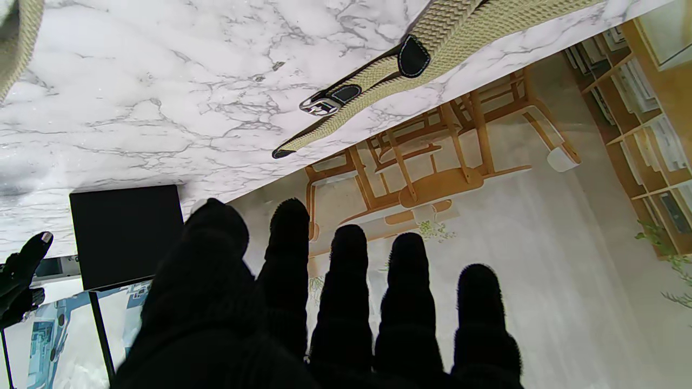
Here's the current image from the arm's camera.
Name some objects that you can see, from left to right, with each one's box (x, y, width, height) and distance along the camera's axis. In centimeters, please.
beige woven belt: [272, 0, 332, 158]; 26.0 cm
wooden chair: [304, 150, 53, 91]; 76.0 cm
green plant: [308, 276, 17, 30]; 71.5 cm
green plant: [417, 220, 39, 23]; 64.2 cm
wooden chair: [453, 66, 128, 105]; 61.6 cm
wooden bookshelf: [564, 21, 128, 233]; 52.4 cm
book: [581, 37, 25, 27]; 57.5 cm
book: [633, 131, 28, 41]; 53.6 cm
green plant: [635, 220, 57, 89]; 51.2 cm
book: [660, 193, 32, 41]; 50.9 cm

